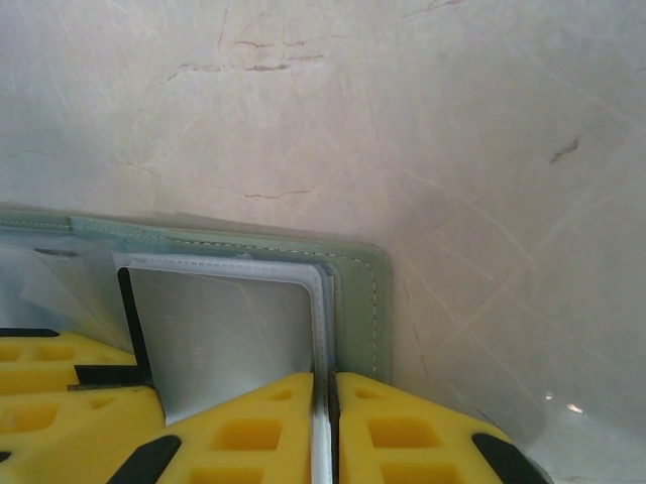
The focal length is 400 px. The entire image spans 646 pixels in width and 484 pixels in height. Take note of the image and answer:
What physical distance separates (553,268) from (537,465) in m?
0.04

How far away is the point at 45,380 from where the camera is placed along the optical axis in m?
0.10

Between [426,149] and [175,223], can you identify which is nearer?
[426,149]

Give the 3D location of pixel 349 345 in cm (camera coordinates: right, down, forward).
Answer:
(0.7, 2.3, 9.0)

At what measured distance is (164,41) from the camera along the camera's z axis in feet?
0.29

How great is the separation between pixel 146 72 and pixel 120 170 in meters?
0.03

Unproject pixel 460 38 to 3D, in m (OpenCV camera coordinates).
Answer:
(0.023, -0.033, 0.064)

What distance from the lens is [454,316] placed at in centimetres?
7.9

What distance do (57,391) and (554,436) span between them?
4.45 inches

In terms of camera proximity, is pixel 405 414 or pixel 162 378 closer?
pixel 405 414

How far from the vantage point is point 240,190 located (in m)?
0.09

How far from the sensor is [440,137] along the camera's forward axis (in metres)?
0.07

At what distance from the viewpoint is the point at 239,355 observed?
0.10 m

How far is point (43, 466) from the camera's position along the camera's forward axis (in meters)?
0.08

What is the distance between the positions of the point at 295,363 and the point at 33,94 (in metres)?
0.11

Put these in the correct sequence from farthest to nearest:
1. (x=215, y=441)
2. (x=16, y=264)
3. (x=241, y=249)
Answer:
(x=16, y=264)
(x=241, y=249)
(x=215, y=441)

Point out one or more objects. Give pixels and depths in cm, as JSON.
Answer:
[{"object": "pale credit card", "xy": [222, 323], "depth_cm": 10.2}]

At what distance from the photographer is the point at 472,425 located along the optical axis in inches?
2.54
